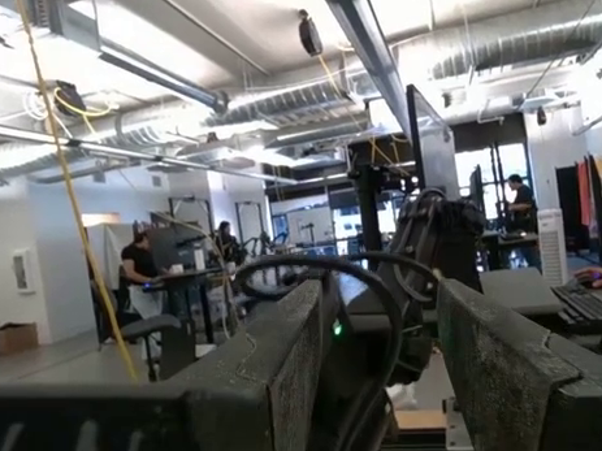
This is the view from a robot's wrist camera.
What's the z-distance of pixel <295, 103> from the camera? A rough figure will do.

434 cm.

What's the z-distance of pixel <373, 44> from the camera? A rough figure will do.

296 cm.

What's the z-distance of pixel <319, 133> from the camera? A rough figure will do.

527 cm.

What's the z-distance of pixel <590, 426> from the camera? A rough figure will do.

5 cm.

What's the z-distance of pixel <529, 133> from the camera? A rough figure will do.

532 cm.

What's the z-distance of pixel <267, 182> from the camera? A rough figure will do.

573 cm.

